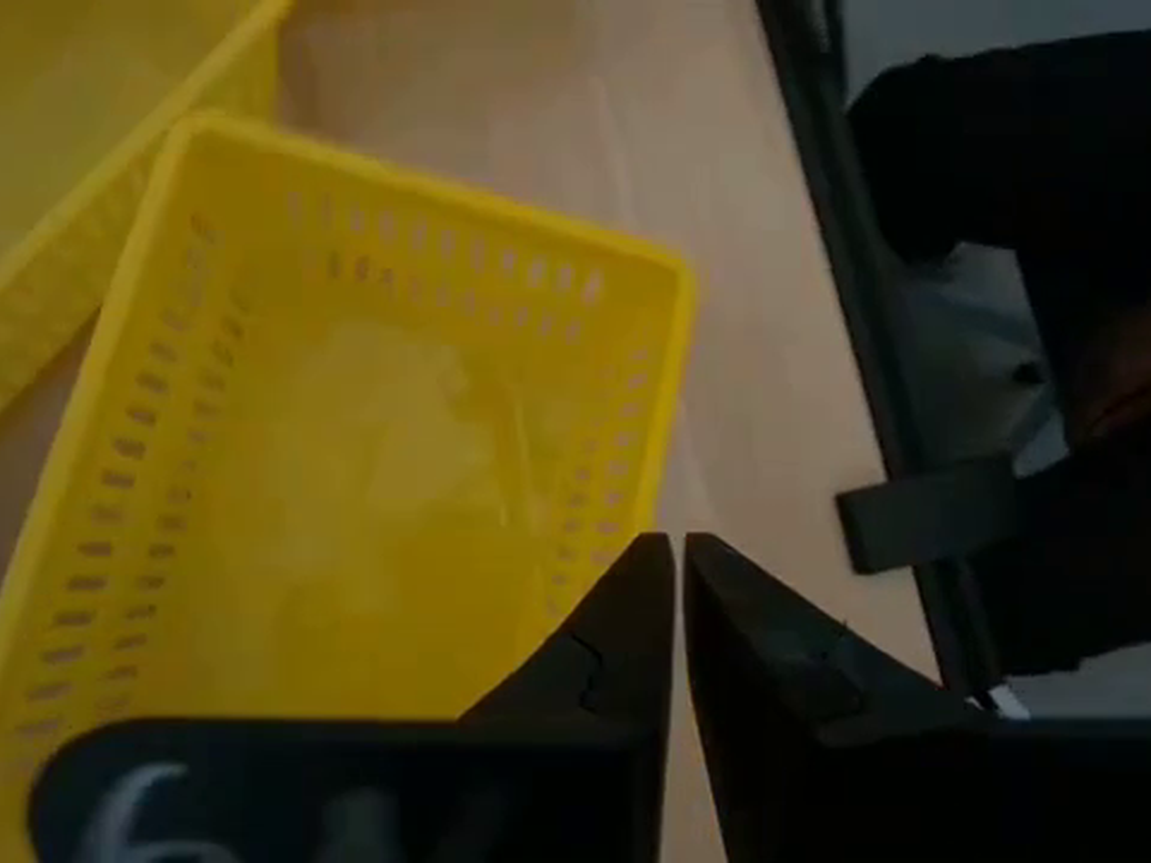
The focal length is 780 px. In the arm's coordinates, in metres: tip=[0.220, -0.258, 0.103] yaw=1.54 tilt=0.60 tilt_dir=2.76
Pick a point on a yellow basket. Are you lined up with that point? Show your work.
Yellow basket: at (15, 97)
Where the gripper would land, going straight down: (555, 589)
Offset right in the picture ≈ -0.150 m
Offset up in the picture ≈ 0.126 m
Picture right, in the arm's axes = (cos(yaw), sin(yaw)) = (cos(1.54), sin(1.54)) = (0.031, 1.000)
Picture up, in the arm's axes = (-sin(yaw), cos(yaw)) = (-1.000, 0.031)
Move = offset right · picture right + offset up · picture up = -0.150 · (0.031, 1.000) + 0.126 · (-1.000, 0.031) = (-0.131, -0.146) m
Goal = tip + move = (0.220, -0.258) + (-0.131, -0.146) = (0.089, -0.404) m
Distance to move = √((-0.131)² + (-0.146)²) = 0.196 m
Lined up (within 0.02 m)? 0.196 ≥ 0.02, so no
